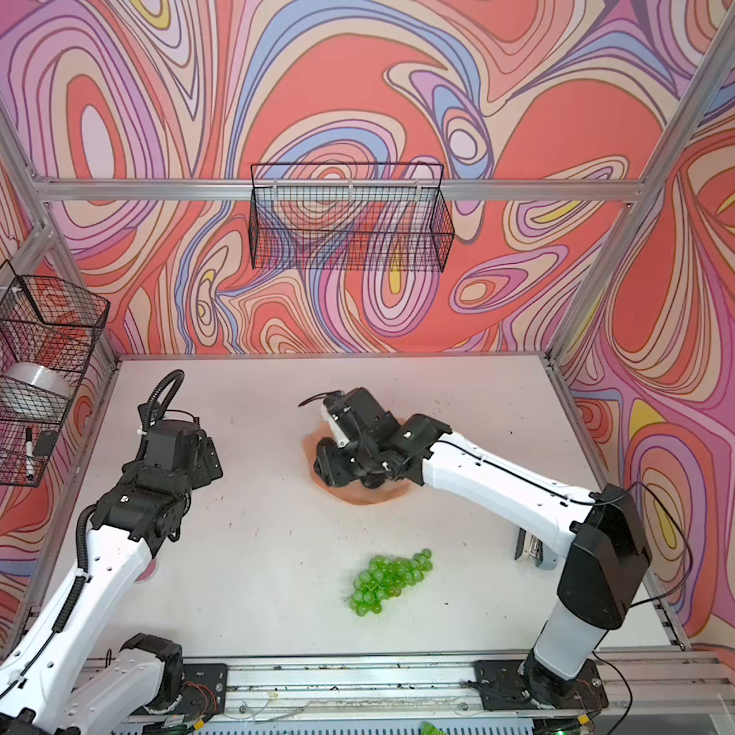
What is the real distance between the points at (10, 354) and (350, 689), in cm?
81.0
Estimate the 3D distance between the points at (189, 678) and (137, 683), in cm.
18.2
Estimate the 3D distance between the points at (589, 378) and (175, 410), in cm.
99.9
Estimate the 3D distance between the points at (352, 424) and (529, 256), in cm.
71.1
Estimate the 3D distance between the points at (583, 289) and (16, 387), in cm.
120.4
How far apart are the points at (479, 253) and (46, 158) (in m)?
0.91
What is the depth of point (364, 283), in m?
1.12
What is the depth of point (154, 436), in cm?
57.5
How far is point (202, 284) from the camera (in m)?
1.11
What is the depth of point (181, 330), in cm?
121.0
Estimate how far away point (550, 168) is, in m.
0.93
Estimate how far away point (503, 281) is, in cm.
112.7
